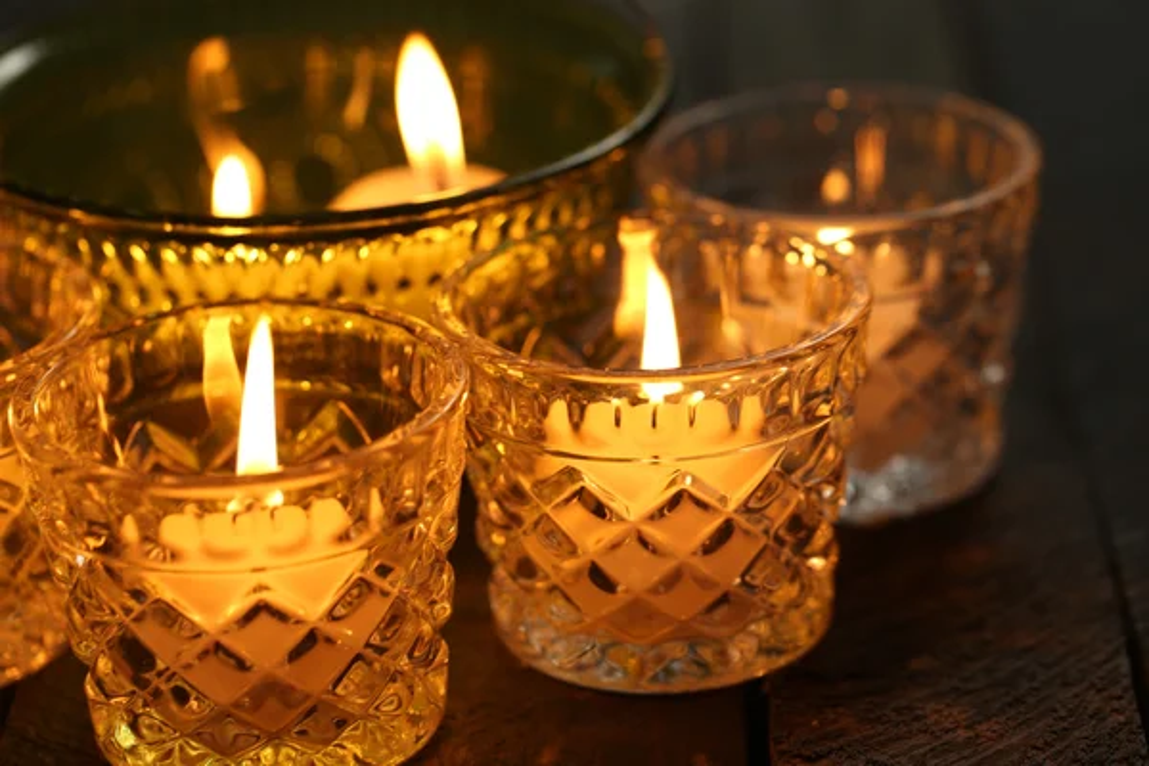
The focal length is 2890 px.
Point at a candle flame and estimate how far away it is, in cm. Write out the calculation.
Location: (259, 406)
Opposite edges: (255, 472), (263, 316)
Size in the image = sqrt((263 - 255)^2 + (472 - 316)^2) = 156 px
Real size: about 2.5 cm
Distance from the camera = focal length * real size / size in the image = 2890 * 2.5 / 156 = 46.3 cm
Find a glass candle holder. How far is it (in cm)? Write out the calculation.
Location: (659, 452)
Opposite edges: (640, 219), (675, 690)
Size in the image = sqrt((675 - 640)^2 + (690 - 219)^2) = 472 px
Real size: about 7.8 cm
Distance from the camera = focal length * real size / size in the image = 2890 * 7.8 / 472 = 47.8 cm
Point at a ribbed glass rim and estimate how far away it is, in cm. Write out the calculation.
Location: (261, 479)
Opposite edges: (16, 437), (468, 383)
Size in the image = sqrt((468 - 16)^2 + (437 - 383)^2) = 455 px
Real size: about 6.8 cm
Distance from the camera = focal length * real size / size in the image = 2890 * 6.8 / 455 = 43.2 cm
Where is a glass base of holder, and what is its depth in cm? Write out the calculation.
Location: (659, 657)
Opposite edges: (498, 634), (809, 650)
Size in the image = sqrt((809 - 498)^2 + (650 - 634)^2) = 311 px
Real size: about 5.2 cm
Distance from the camera = focal length * real size / size in the image = 2890 * 5.2 / 311 = 48.3 cm
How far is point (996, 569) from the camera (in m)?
0.515
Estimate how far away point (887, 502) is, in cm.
53.5
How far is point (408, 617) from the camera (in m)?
0.458
